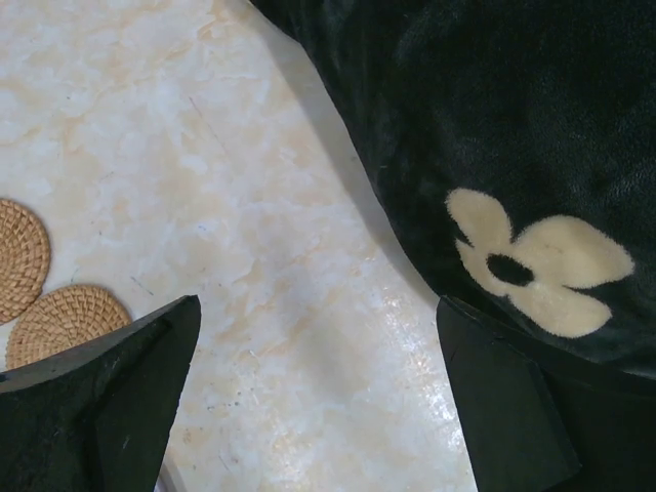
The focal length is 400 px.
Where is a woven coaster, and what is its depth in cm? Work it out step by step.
Position in the image: (74, 315)
Opposite edges: (8, 340), (114, 299)
Apparent span = sqrt((114 - 8)^2 + (340 - 299)^2) = 114 px
Real span ≈ 8.6 cm
Distance from the camera = focal length * real span / apparent span = 400 * 8.6 / 114 = 30.2 cm
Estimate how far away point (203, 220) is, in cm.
33.0
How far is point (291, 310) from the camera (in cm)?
31.9
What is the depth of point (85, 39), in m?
0.36
